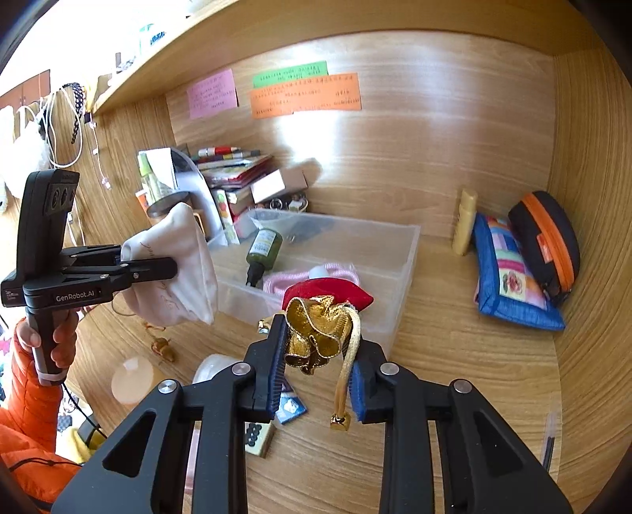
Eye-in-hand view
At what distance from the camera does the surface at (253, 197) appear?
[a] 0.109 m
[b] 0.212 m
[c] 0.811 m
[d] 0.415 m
d
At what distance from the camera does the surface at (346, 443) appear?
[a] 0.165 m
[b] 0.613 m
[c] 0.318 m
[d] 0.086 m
a
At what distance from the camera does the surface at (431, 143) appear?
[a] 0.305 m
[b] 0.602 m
a
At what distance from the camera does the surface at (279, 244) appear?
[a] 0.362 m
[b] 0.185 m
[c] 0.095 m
a
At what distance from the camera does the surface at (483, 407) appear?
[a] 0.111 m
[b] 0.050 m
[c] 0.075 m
b
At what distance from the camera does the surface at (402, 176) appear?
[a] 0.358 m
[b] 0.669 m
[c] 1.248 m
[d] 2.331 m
a
